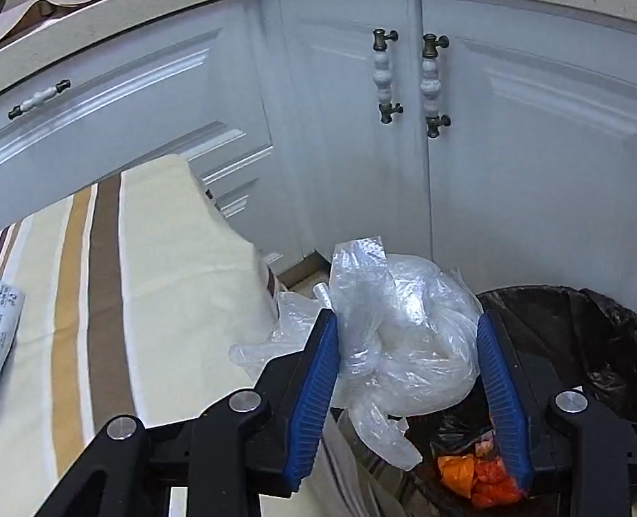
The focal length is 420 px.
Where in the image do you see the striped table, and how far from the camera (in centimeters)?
(149,324), 23.9 centimeters

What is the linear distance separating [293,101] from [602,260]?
58.1 cm

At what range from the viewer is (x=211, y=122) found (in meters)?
0.738

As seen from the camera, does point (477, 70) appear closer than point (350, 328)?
No

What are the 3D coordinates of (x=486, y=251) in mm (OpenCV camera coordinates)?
(207, -7, 497)

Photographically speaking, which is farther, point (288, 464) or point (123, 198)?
point (123, 198)

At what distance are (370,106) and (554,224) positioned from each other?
291 millimetres

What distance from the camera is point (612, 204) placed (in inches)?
12.08

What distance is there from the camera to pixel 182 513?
14.8cm

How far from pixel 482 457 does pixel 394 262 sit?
34.0 cm

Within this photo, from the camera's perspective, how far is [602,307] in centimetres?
35.4

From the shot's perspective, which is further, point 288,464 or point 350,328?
point 350,328

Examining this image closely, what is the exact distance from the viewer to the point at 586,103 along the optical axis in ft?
0.919

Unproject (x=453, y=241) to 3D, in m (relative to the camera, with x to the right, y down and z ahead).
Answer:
(0.179, -0.022, 0.546)

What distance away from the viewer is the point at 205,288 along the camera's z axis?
0.831ft

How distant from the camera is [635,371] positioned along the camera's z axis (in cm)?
32.1

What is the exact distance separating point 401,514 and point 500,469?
0.418 feet

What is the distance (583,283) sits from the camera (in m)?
0.384
